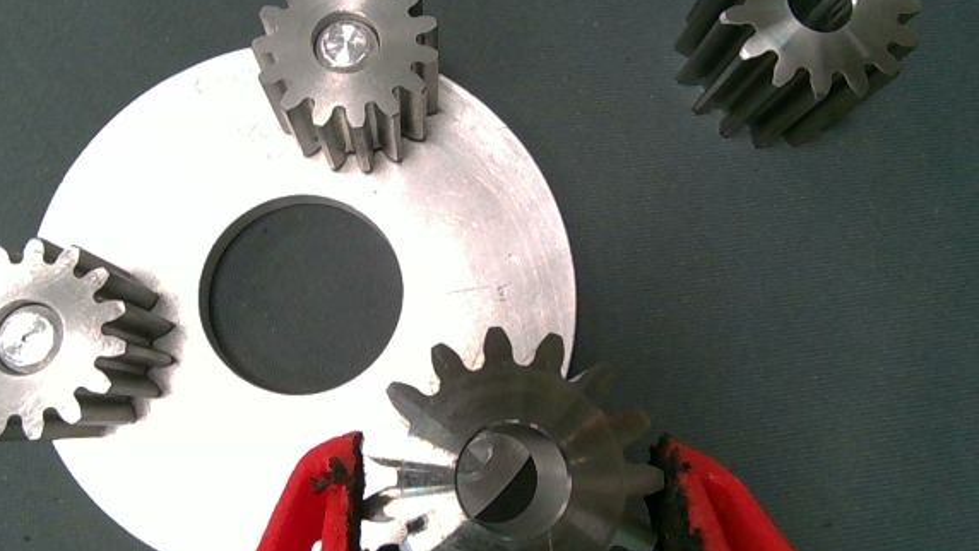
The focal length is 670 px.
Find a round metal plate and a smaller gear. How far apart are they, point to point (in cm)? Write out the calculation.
Round metal plate: pixel (197, 159), depth ≈ 17.2 cm
Smaller gear: pixel (48, 351), depth ≈ 13.8 cm
Gap across the image ≈ 5.1 cm
Depth gap = 17.2 − 13.8 = 3.4 cm
Distance = √(gap across the image² + depth gap²) = √(5.1² + 3.4²) = 6.1 cm
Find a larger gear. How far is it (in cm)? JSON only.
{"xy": [517, 479], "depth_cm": 14.6}
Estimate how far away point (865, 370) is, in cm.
17.8
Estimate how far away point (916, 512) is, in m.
0.172
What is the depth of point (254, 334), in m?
0.173
